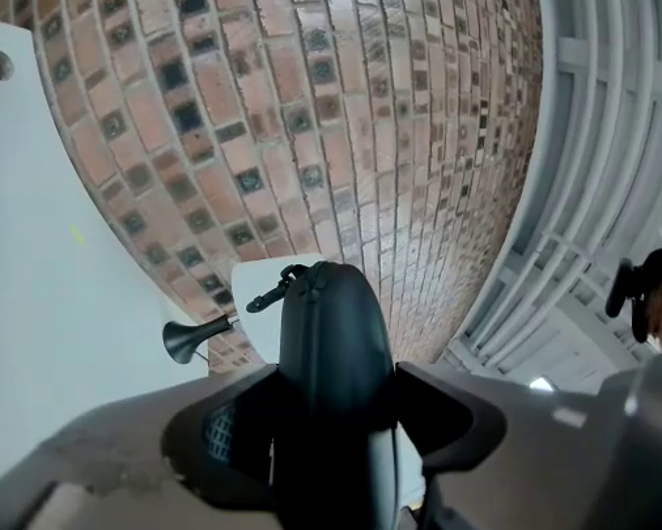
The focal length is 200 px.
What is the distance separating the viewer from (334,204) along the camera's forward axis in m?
0.45

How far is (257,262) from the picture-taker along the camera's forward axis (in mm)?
354

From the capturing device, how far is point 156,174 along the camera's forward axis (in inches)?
10.15

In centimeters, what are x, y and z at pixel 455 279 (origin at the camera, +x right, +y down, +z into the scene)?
(71.6, 8.3, 102.2)

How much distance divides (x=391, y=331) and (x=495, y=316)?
1246mm

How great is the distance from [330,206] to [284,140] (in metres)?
0.17

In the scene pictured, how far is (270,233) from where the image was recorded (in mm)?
421

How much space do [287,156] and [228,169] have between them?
111 millimetres

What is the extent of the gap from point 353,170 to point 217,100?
0.30m

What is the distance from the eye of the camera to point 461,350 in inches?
78.71

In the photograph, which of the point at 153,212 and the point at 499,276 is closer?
the point at 153,212

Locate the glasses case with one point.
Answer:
(332, 371)

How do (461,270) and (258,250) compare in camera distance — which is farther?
(461,270)

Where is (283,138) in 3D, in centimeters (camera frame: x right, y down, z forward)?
(-8.7, -23.2, 32.0)

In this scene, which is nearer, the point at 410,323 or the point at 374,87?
the point at 374,87

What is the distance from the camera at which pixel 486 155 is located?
555 millimetres

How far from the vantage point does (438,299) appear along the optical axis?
106.1cm

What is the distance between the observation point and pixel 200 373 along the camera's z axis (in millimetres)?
377
